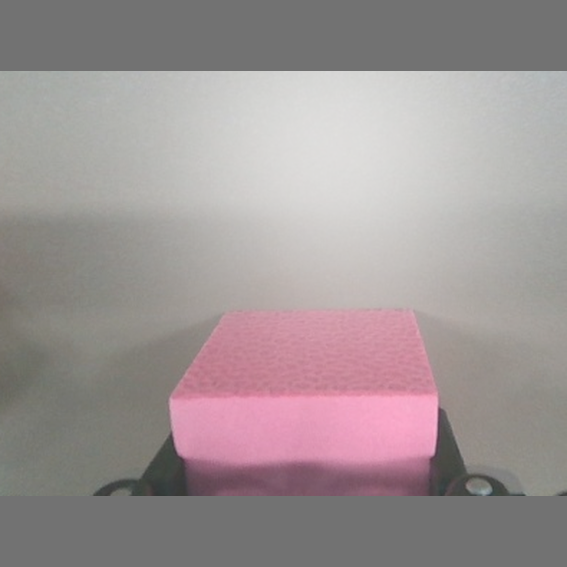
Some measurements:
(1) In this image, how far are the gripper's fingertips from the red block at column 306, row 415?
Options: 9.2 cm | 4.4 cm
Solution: 4.4 cm
